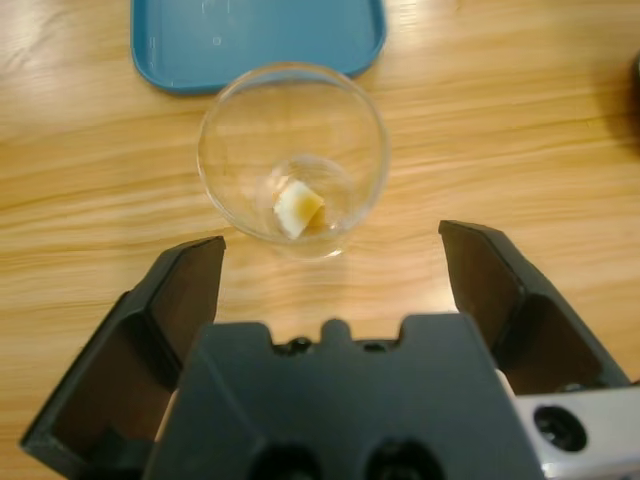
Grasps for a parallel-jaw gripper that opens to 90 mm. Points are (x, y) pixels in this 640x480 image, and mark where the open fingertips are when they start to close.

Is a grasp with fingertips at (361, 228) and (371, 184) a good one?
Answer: No

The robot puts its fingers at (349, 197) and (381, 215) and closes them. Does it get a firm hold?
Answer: Yes

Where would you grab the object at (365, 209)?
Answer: [[346, 193], [385, 219]]

